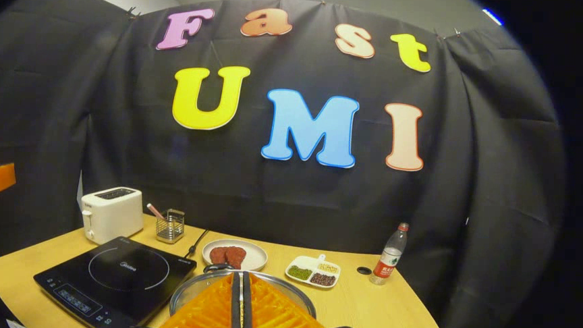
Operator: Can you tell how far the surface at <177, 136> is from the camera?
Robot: 0.811 m
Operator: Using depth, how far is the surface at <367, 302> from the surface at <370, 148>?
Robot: 0.609 m
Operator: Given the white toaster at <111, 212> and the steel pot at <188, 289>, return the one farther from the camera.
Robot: the white toaster
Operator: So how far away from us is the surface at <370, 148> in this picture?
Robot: 0.818 m
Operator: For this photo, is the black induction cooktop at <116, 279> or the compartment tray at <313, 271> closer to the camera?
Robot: the black induction cooktop
